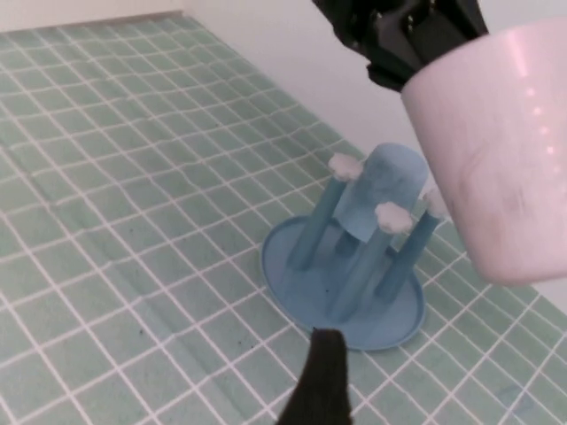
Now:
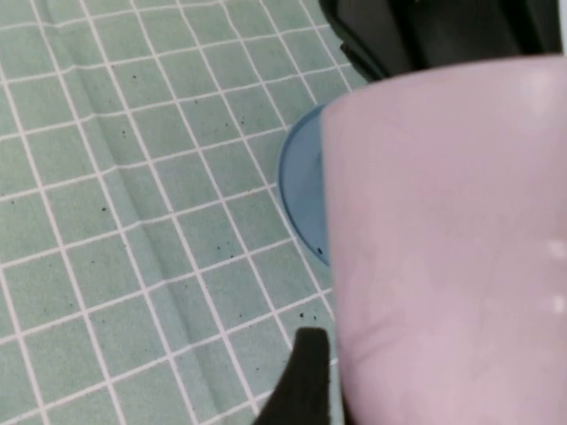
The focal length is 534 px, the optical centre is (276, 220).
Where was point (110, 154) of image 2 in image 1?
[131, 290]
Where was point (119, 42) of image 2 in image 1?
[111, 207]
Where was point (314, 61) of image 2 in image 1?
[261, 197]
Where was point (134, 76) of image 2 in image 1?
[131, 230]
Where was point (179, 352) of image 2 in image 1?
out of view
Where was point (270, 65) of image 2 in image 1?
[230, 205]
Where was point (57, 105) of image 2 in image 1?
[77, 262]
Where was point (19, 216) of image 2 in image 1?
[72, 353]
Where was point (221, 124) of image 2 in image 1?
[209, 252]
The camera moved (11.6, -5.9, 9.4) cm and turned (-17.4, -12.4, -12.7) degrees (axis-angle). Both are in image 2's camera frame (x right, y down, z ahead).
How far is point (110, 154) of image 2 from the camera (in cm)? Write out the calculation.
Match in image 1: (131, 290)
Lens distortion: small
With the camera's turn undone = (131, 290) rotated by (17.4, 12.4, 12.7) degrees = (255, 107)
Parallax in x = 255 - 110 = 145 px
Pixels from centre = 255 - 276 = -21 px
Depth = (focal length · move right - pixels from centre · move ahead) / parallax = (534 · 11.6 - (-21) · 9.4) / 145 = (6194.4 - (-197.4)) / 145 = 6391.8 / 145 = 44.1 cm
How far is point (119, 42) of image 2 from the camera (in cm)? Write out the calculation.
Match in image 1: (111, 207)
Lens distortion: small
With the camera's turn undone = (111, 207) rotated by (17.4, 12.4, 12.7) degrees = (250, 18)
Parallax in x = 250 - 119 = 131 px
Pixels from centre = 250 - 276 = -26 px
Depth = (focal length · move right - pixels from centre · move ahead) / parallax = (534 · 11.6 - (-26) · 9.4) / 131 = (6194.4 - (-244.4)) / 131 = 6438.8 / 131 = 49.2 cm
